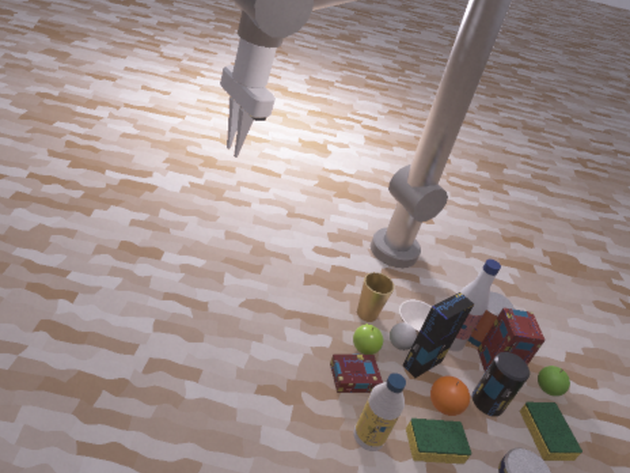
Measure how far the sponge near <550, 431> and the spot at <523, 398> are from each other. [cm] approximately 9.8 centimetres
Measure how far the box near <512, 336> and the spot at <432, 422> are from each other. [cm] approximately 23.9 centimetres
Measure how far the spot at <473, 420> and the spot at <365, 311> are from each other. [cm] approximately 29.6 centimetres
Measure how far the spot at <378, 449> and the spot at <588, 177> are from each other. [cm] approximately 150.2 centimetres
What distance separates the sponge near <550, 431> from the camera, in cm? approximately 108.3 centimetres
Which is further into the scene, the spot at <365, 311> or the spot at <432, 422>? the spot at <365, 311>
